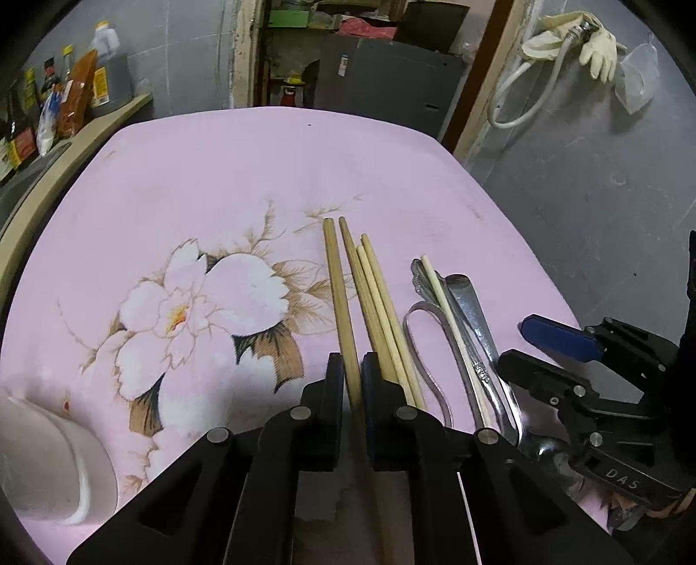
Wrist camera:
**Tell me how far into the scene the spot at <349, 449> sits, measured from the camera. In cm, please. Reply in plain English.**
10.1cm from the camera.

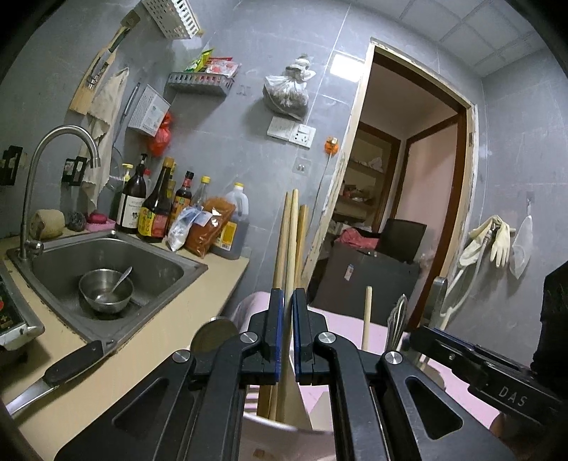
**Tell me how far into the scene the spot at <254, 269> sits, measured from the camera. In cm, please. Reply in plain English.**
81.1cm from the camera.

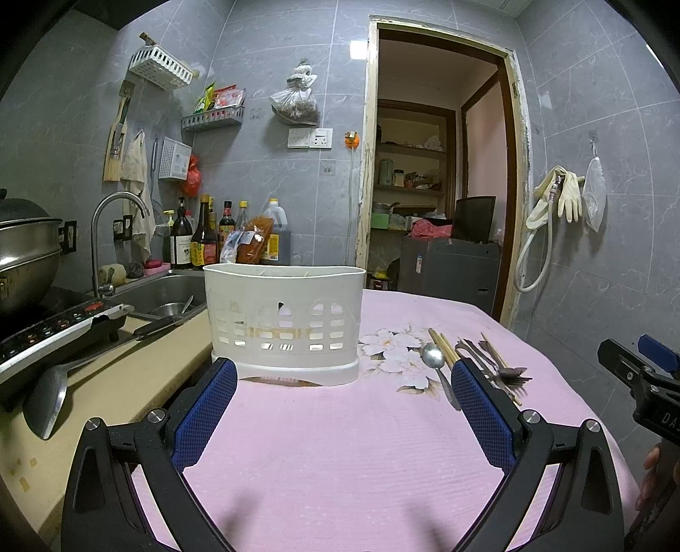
**Tell me how far into the scene the spot at <264, 221> sits, measured from the camera. In cm, please. Reply in plain English.**
87.5cm from the camera.

